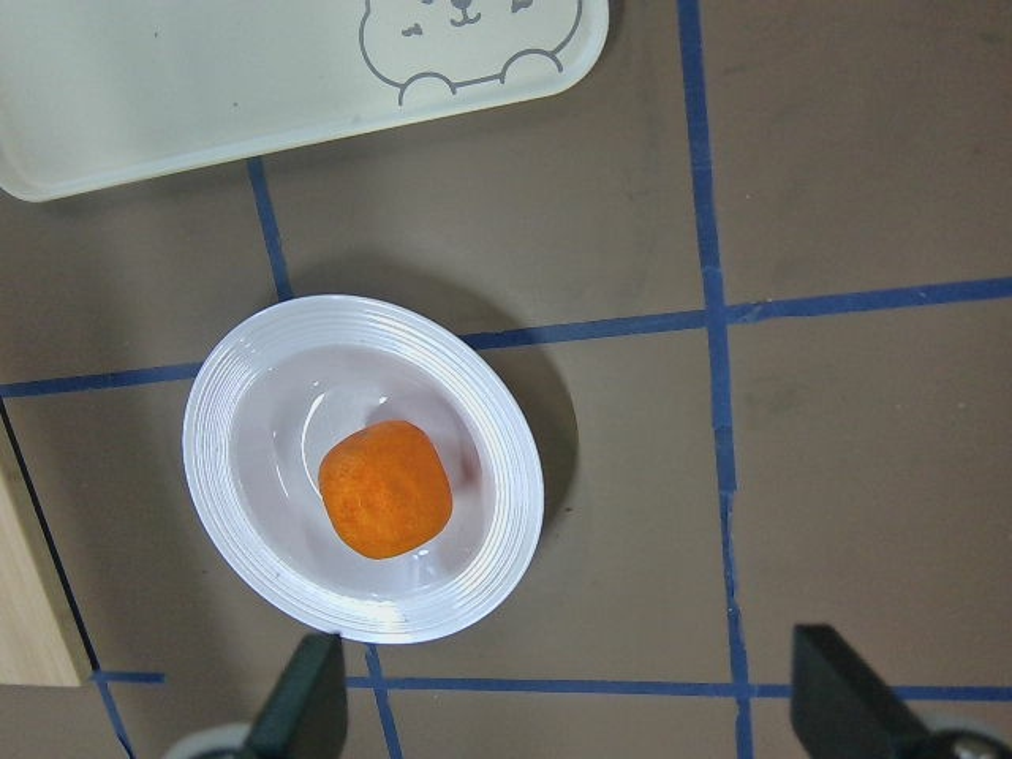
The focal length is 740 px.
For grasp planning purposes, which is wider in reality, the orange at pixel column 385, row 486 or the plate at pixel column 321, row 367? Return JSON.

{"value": "plate"}

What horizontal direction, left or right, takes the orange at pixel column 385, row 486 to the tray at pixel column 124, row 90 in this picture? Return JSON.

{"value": "left"}

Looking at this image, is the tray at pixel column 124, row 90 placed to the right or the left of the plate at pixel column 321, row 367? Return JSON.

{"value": "left"}

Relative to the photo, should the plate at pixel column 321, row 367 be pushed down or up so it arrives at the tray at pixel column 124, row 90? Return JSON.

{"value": "up"}

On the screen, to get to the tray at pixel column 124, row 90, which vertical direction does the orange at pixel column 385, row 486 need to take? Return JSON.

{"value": "up"}

